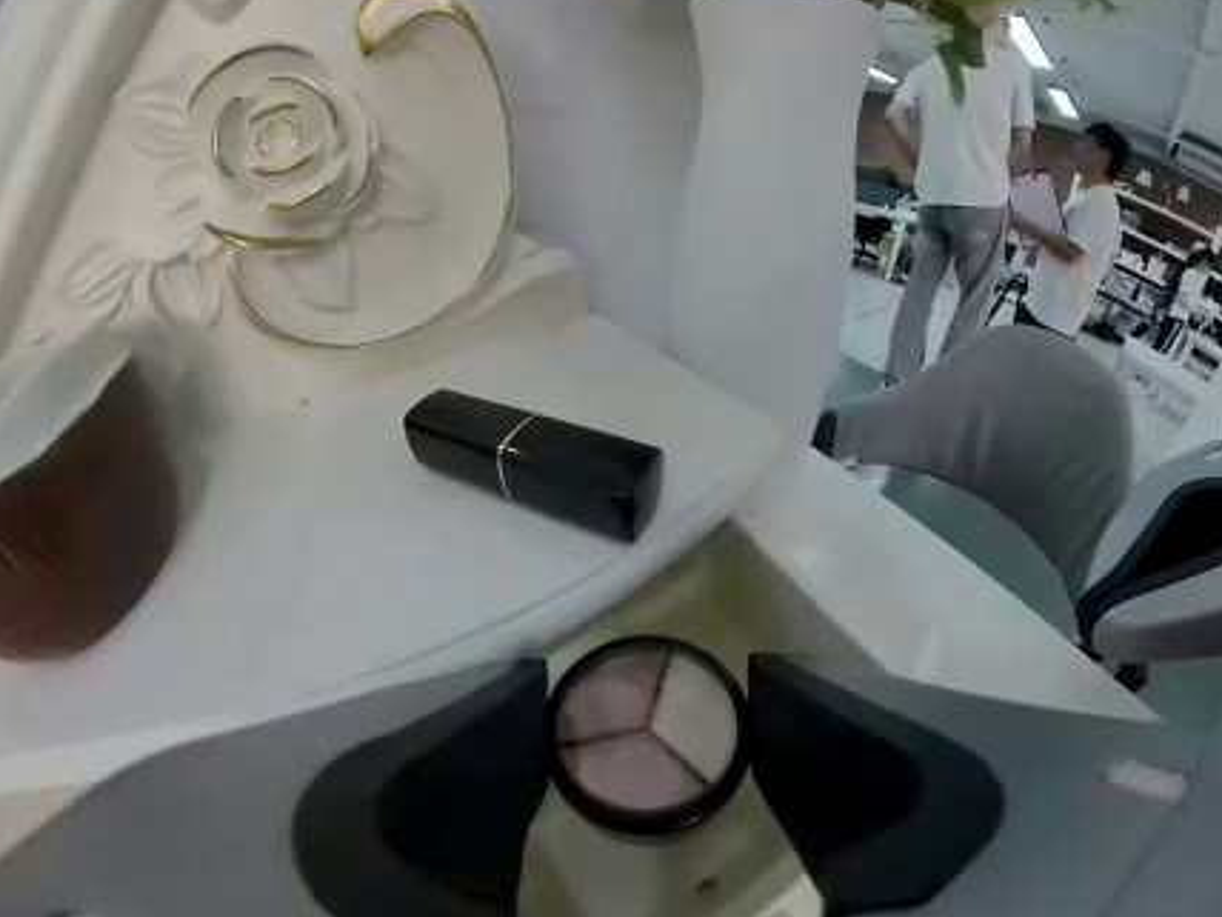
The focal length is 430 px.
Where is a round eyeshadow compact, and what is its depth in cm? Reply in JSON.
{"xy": [649, 732], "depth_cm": 8.5}
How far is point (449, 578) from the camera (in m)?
0.10
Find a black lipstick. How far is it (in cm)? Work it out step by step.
Position in the image: (532, 458)
Endpoints: (517, 502), (546, 415)
Span in the image = sqrt((546 - 517)^2 + (502 - 415)^2) = 92 px
Actual span: about 2.4 cm
Depth = focal length * actual span / span in the image = 430 * 2.4 / 92 = 11.2 cm
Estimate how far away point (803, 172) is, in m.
0.14
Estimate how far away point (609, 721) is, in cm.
8.6
